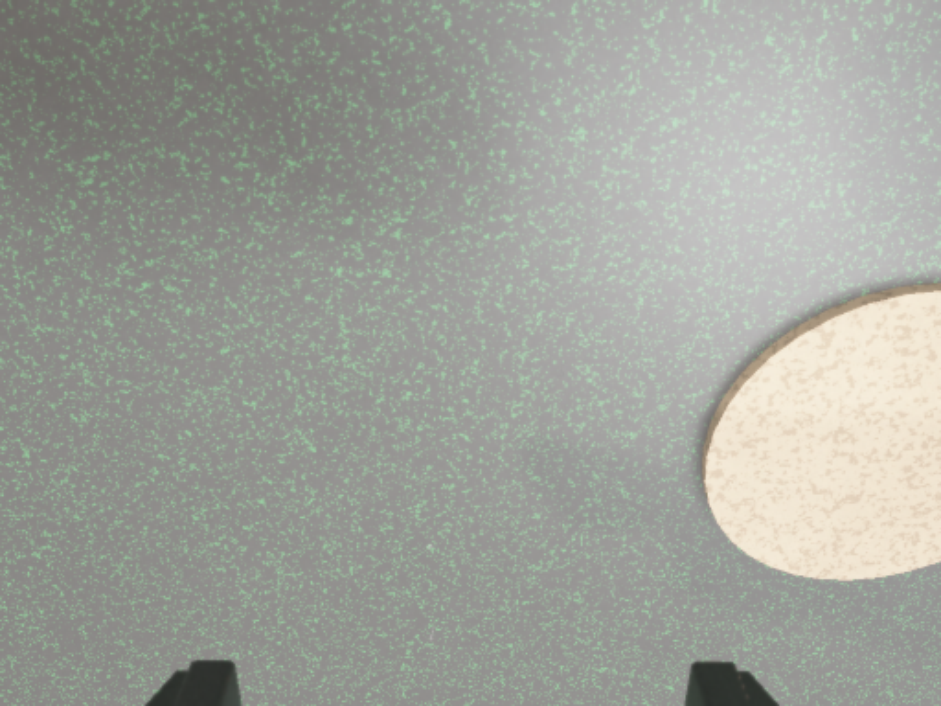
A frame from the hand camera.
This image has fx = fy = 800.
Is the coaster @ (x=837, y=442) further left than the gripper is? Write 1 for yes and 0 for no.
0
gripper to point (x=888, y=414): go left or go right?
Right
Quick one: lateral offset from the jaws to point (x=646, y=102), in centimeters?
Right by 3.9 cm
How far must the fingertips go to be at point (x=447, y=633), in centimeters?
Around 15.9 cm
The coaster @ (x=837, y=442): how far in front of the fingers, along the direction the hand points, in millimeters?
Around 104 mm
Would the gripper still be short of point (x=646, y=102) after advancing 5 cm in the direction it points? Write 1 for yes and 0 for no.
1
